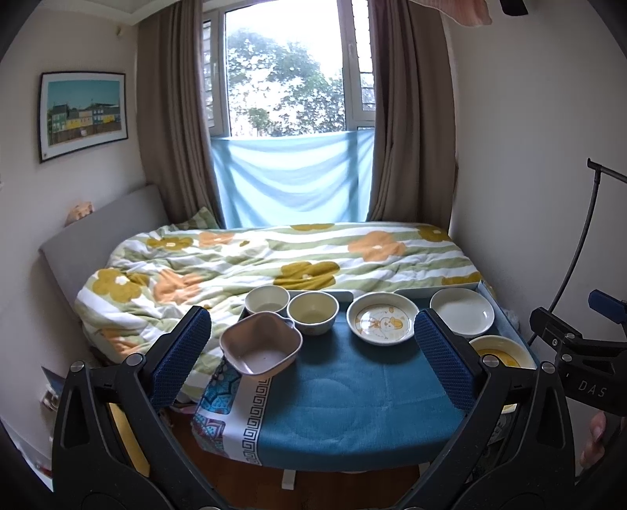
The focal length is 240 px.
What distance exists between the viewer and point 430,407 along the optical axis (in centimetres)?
31.6

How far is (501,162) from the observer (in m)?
0.829

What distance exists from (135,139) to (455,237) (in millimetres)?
2330

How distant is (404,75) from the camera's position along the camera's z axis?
45.42 inches

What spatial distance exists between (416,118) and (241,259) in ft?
4.309

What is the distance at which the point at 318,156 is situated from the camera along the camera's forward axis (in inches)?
62.81

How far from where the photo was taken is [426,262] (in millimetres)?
1073

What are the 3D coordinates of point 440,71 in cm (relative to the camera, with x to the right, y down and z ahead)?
(79.7, -106.7, 108.8)

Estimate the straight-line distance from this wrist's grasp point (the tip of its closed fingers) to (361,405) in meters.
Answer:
0.342

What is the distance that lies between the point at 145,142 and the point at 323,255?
1.513 meters

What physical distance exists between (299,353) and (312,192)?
53.29 inches

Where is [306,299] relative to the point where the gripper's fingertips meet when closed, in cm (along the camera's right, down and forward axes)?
(-1.8, 10.4, 43.3)

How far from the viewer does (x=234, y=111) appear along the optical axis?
1.518 metres

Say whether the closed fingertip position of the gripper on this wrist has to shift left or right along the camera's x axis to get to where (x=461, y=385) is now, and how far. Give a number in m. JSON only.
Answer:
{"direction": "right", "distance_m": 0.055}

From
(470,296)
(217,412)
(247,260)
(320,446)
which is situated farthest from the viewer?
(247,260)

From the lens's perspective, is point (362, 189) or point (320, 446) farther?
point (362, 189)

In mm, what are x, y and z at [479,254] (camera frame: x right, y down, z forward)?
(898, 75, 1089)

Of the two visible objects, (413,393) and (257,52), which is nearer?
(413,393)

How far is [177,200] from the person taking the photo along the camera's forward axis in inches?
64.29

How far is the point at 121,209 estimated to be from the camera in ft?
3.737

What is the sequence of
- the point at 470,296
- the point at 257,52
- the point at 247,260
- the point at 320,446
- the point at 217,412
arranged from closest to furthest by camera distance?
the point at 320,446
the point at 217,412
the point at 470,296
the point at 247,260
the point at 257,52

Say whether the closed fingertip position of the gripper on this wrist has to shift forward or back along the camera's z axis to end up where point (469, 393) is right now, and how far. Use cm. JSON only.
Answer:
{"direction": "back", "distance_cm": 7.1}

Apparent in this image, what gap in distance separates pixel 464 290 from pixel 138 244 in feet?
4.883

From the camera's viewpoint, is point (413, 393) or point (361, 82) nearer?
point (413, 393)

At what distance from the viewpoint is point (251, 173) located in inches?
65.53

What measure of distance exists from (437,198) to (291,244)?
98.9 centimetres

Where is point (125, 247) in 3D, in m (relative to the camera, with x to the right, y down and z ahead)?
(-1.051, 0.036, 1.048)
